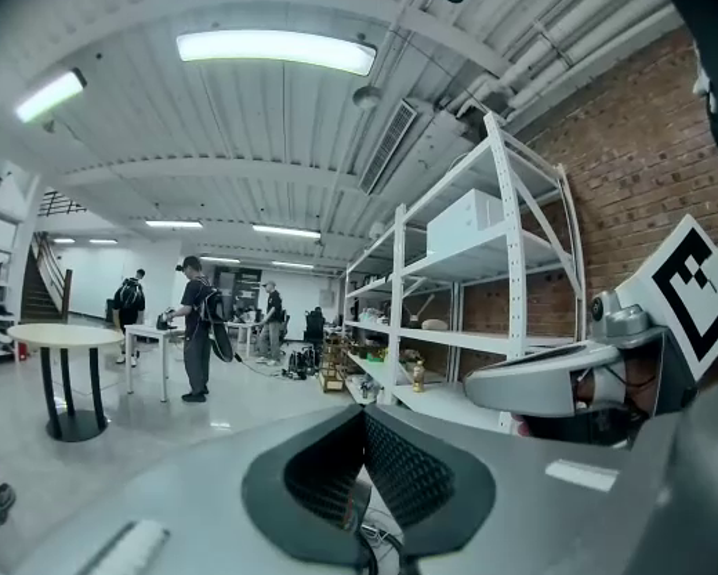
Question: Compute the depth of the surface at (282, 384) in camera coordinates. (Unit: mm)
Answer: Its depth is about 2789 millimetres.

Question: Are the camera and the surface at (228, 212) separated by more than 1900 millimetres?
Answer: Yes.

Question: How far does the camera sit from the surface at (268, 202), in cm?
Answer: About 330.8 centimetres.

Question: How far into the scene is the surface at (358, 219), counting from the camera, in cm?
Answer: The depth is 388.7 centimetres.

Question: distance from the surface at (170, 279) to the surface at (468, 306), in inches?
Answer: Estimated: 244.9 inches.

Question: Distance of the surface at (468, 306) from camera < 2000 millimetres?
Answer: Yes.

